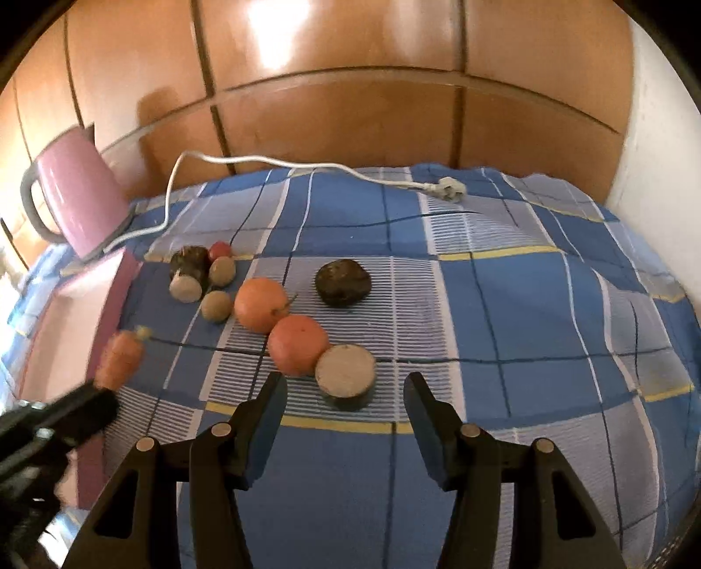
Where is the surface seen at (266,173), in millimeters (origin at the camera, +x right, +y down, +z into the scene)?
(-120, -203, 367)

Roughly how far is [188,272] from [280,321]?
0.377 feet

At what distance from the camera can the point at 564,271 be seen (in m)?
0.183

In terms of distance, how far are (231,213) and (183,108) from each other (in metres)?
0.256

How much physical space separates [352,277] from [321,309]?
0.116 feet

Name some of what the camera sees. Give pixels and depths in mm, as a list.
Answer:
- dark round root (343, 282): 198 mm

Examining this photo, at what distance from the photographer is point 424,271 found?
0.745ft

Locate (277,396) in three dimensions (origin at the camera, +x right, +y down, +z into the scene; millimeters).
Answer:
(-28, 38, 106)

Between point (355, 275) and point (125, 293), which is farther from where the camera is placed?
point (125, 293)

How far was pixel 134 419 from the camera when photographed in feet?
0.482

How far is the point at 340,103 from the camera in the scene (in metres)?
0.316

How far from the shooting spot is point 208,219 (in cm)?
31.6

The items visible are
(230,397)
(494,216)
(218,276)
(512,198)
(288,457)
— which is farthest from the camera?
(512,198)

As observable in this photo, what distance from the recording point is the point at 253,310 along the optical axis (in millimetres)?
178

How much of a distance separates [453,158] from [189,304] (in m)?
0.427

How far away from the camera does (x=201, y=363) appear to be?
0.182 m

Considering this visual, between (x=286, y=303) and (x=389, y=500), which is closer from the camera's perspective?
(x=389, y=500)

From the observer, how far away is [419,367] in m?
0.170
